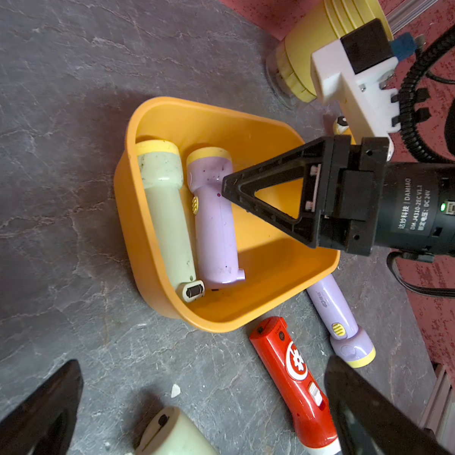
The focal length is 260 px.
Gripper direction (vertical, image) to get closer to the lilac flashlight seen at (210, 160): up.
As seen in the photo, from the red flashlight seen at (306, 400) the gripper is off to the left.
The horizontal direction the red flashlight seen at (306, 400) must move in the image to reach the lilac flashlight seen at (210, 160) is left.
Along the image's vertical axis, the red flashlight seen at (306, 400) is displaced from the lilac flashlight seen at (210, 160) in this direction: down.
